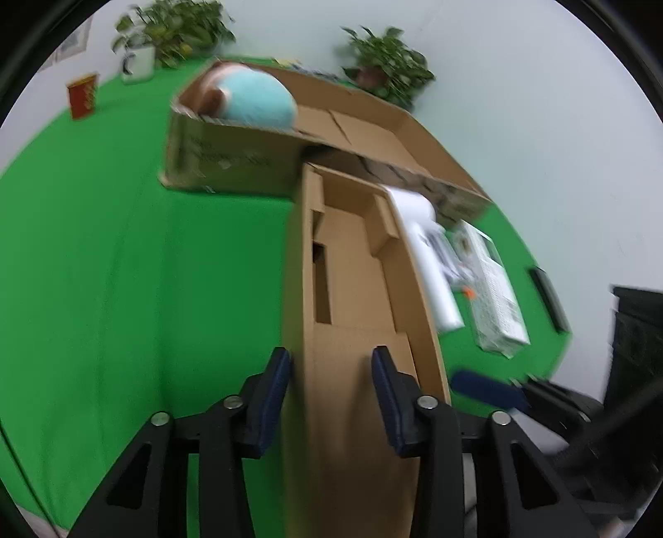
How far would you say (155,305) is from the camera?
0.576 ft

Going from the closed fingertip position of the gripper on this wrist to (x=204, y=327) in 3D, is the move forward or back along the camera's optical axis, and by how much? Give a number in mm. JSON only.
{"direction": "forward", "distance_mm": 54}

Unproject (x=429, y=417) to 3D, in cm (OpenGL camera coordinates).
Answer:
(3.2, -4.6, -7.2)

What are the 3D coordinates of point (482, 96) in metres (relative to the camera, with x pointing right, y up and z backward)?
(0.580, 0.724, -0.666)

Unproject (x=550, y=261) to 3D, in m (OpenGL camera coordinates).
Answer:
(0.623, 0.057, -0.532)

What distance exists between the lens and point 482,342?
261mm

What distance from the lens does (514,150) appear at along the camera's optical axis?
604mm

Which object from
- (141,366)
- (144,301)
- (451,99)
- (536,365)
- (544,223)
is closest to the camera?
(141,366)

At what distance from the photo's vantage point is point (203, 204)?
24.7 centimetres

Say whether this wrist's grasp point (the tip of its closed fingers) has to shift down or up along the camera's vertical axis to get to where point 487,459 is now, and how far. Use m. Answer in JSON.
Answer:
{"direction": "down", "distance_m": 0.024}

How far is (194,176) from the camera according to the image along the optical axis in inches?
8.77

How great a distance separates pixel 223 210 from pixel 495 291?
0.336 meters

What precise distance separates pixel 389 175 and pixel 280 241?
140 mm

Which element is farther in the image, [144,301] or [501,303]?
[501,303]

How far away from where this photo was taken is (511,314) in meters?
0.264

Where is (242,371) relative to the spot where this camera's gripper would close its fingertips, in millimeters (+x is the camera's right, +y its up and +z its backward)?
(-69, -34, -47)

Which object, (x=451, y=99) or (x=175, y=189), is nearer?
(x=175, y=189)

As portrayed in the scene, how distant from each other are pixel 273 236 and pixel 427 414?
230mm

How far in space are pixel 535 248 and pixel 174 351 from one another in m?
0.848

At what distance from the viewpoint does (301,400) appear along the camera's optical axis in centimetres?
10.9

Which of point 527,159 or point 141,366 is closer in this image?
point 141,366

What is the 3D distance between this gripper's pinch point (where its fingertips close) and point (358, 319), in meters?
0.052

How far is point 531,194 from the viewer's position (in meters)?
0.573

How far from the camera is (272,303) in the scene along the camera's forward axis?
0.725 ft

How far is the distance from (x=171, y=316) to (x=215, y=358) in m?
0.052

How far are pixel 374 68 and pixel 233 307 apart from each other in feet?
4.236

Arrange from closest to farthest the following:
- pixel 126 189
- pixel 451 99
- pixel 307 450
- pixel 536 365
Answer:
pixel 307 450 < pixel 126 189 < pixel 536 365 < pixel 451 99
